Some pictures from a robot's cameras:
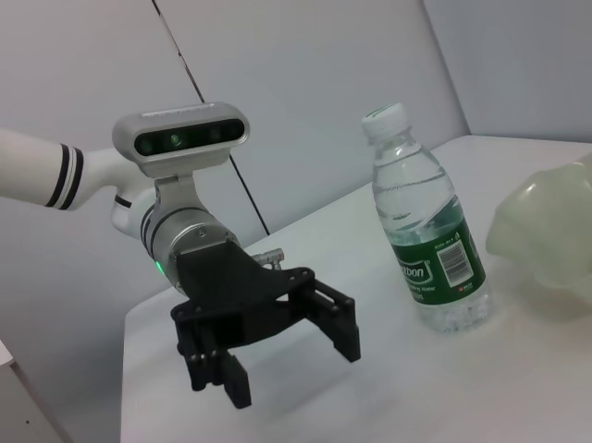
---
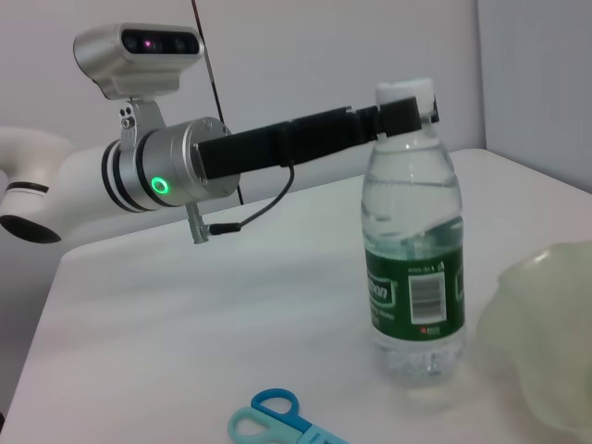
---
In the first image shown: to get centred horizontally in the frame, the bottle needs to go left.
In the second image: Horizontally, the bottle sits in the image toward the right.
